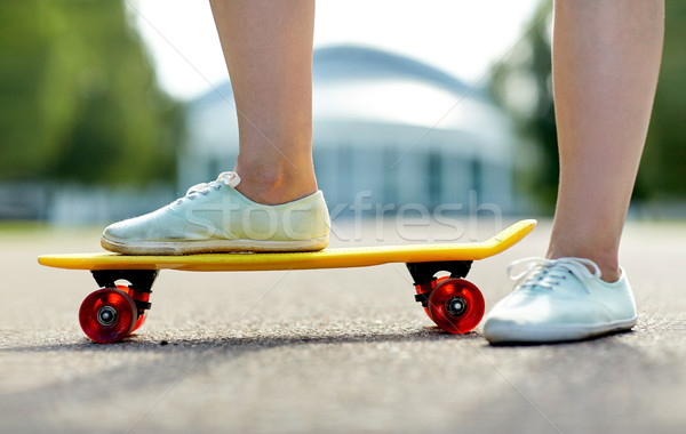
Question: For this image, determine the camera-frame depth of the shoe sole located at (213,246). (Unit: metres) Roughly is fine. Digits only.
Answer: 1.3

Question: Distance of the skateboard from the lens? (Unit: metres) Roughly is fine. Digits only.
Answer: 1.3

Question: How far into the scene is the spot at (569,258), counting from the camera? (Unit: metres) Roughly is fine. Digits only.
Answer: 1.2

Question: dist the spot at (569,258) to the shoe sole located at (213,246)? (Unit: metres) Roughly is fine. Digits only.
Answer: 0.4

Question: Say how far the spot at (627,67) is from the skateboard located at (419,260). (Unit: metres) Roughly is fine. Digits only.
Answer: 0.3

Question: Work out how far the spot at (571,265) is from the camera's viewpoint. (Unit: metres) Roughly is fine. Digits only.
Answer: 1.2

